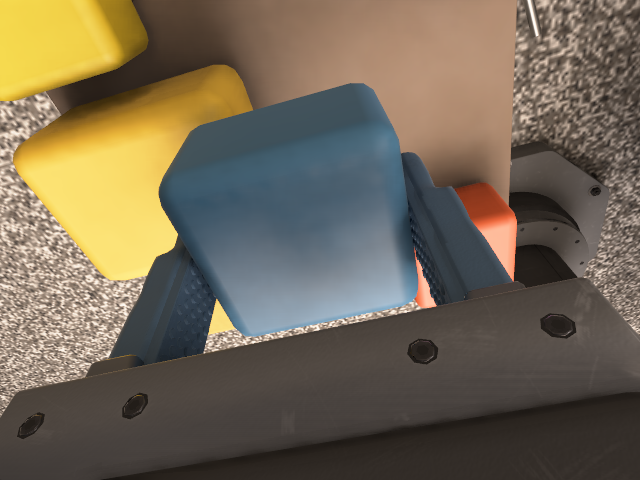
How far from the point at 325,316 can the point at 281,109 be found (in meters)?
0.071

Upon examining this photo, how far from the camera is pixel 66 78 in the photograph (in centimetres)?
17.6

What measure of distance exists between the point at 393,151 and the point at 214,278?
6.7 centimetres

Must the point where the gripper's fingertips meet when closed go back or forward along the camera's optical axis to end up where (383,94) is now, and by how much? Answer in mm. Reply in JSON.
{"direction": "forward", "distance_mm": 81}

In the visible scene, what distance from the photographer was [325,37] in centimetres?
21.4

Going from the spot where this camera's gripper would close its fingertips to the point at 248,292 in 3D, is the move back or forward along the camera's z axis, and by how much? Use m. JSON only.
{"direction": "back", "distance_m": 0.028}

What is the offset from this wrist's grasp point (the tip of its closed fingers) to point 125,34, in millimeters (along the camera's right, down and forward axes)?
(-84, -80, 26)

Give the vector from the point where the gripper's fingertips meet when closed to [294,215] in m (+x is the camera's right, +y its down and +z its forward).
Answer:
(-0.001, 0.009, -0.045)

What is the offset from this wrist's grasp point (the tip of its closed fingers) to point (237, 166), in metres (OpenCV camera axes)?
(-0.016, -0.004, -0.051)

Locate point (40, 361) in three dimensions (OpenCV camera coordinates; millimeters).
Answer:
(-810, 352, 1118)

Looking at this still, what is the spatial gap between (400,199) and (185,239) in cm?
6.4

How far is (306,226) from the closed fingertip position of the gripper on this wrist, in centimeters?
4.4

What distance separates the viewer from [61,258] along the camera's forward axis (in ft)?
2.944

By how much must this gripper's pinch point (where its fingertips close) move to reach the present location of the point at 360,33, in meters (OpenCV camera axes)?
(0.028, -0.099, 0.060)

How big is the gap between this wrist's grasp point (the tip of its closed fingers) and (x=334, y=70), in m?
0.110

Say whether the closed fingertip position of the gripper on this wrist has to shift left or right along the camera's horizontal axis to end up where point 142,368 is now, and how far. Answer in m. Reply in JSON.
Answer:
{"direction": "left", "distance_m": 0.028}

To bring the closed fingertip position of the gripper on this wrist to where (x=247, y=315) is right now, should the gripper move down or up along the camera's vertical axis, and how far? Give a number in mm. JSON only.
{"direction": "down", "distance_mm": 42}

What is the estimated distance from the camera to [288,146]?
0.102m

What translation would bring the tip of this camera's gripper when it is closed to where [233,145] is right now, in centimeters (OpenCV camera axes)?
(-1.9, -1.1, -4.3)

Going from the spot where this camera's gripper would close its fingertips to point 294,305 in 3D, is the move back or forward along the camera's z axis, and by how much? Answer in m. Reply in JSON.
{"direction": "back", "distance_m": 0.023}
